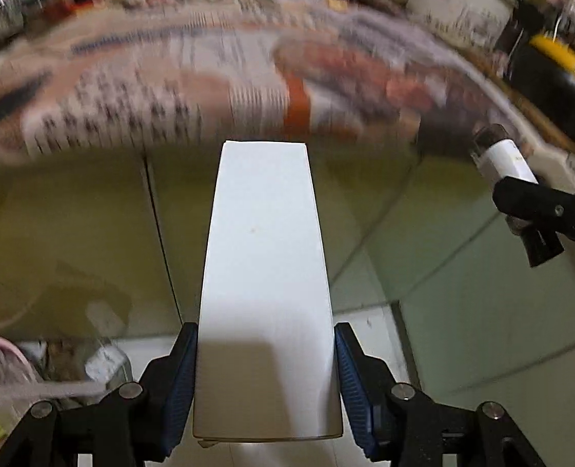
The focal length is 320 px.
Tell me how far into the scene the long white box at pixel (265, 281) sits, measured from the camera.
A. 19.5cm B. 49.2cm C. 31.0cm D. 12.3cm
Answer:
D.
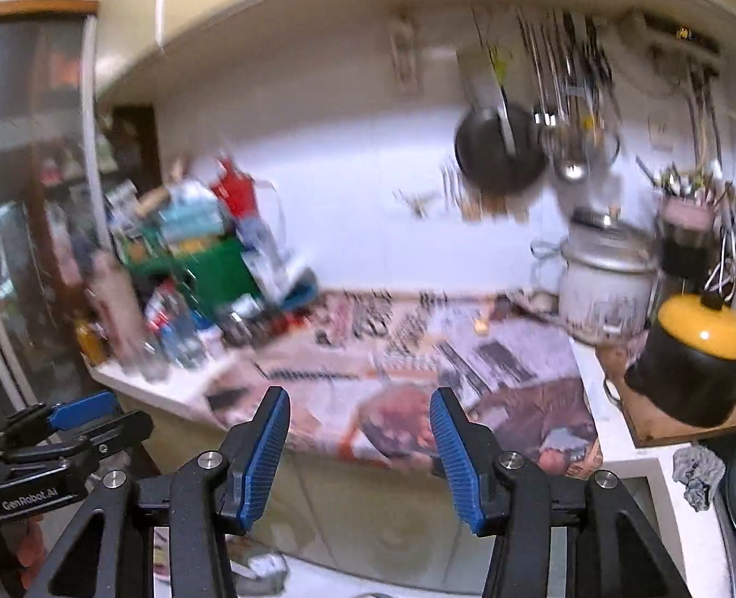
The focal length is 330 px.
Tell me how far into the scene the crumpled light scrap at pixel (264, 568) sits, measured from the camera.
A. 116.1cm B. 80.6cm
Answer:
B.
